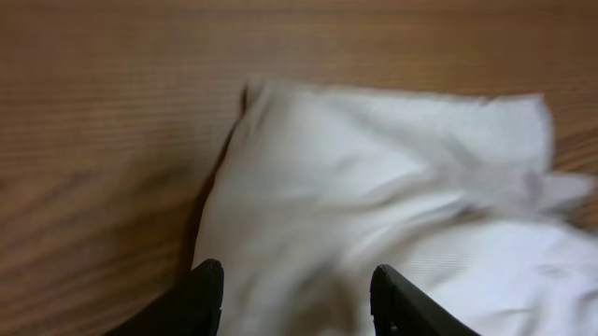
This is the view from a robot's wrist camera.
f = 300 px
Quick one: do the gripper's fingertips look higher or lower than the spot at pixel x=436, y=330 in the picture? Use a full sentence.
In the picture, the gripper's fingertips appear higher than the spot at pixel x=436, y=330.
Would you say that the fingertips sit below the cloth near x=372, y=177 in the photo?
Yes.
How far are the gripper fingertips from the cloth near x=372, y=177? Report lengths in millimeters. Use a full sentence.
The straight-line distance between the gripper tips and the cloth near x=372, y=177 is 121 millimeters.
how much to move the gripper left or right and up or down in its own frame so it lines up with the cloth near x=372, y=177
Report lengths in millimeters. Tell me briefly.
Go 49 millimeters right and 22 millimeters down.
